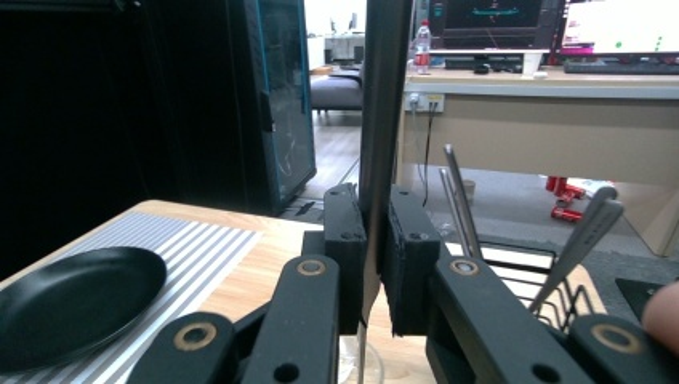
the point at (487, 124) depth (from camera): 152.6 cm
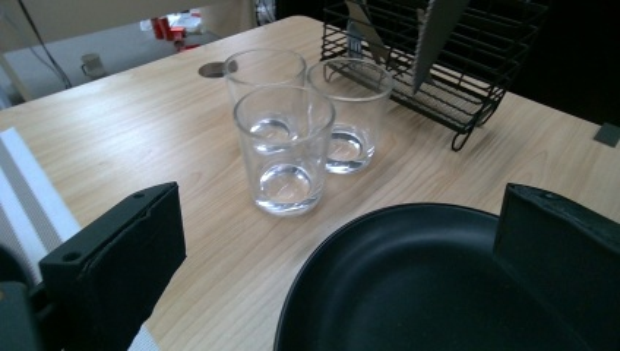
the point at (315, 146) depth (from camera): 21.8 cm
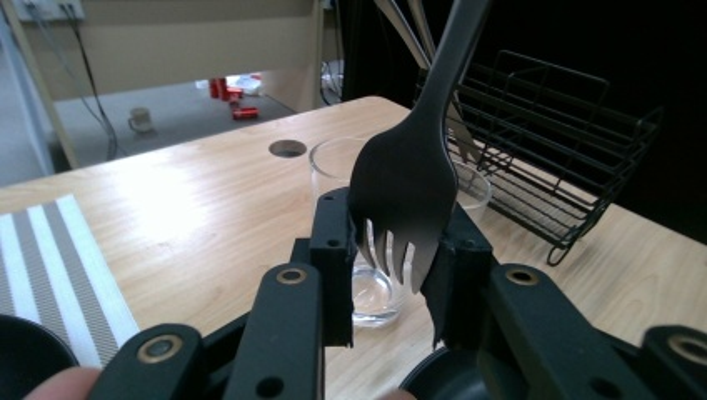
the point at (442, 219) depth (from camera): 8.7 cm
